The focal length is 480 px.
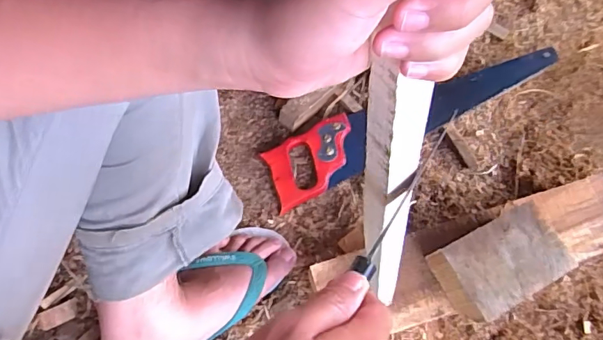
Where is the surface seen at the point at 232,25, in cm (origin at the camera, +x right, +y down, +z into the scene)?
(-2.9, -6.0, 20.2)

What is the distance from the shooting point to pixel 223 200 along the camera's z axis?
0.482 m

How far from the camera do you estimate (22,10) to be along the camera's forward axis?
22.2 centimetres

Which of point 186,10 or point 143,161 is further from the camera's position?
point 143,161

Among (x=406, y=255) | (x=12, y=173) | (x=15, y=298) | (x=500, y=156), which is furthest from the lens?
(x=500, y=156)

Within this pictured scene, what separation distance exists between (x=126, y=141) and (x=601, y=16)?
766 mm

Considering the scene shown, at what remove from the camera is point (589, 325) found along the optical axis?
57.0 centimetres

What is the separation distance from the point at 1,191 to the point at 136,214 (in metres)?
0.118

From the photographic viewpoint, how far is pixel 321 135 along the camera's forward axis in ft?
2.200

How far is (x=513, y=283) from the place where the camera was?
1.588ft

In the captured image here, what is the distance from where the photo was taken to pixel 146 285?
0.458 metres

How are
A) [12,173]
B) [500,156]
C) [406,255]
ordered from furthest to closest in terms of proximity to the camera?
[500,156] → [406,255] → [12,173]

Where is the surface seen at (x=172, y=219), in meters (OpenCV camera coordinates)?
(-0.117, 0.045, 0.439)

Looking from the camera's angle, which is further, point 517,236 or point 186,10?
point 517,236

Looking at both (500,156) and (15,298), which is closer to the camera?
(15,298)

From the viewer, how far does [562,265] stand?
1.611 feet

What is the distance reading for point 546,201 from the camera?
0.571 metres

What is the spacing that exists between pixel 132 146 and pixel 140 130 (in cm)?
1.6

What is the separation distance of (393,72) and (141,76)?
12.2cm

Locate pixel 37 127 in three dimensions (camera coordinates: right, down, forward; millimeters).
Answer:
(-170, -27, 311)

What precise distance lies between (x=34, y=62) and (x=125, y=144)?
0.504 ft

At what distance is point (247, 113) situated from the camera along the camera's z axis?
71.0cm

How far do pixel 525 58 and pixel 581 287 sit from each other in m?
0.323
